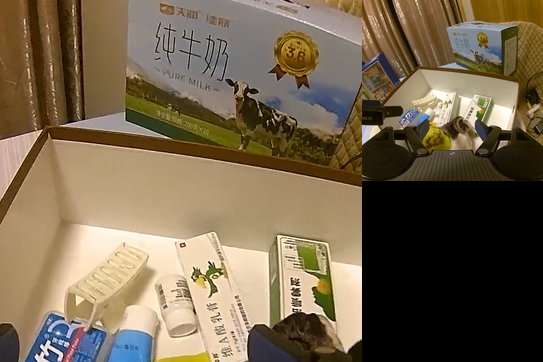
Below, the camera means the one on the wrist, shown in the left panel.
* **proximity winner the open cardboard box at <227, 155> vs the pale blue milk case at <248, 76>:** the open cardboard box
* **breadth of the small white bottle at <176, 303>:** 2.7 cm
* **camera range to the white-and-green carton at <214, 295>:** 30.9 cm
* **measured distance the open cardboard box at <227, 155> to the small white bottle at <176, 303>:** 12.6 cm
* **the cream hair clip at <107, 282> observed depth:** 29.5 cm
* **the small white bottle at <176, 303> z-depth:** 31.2 cm
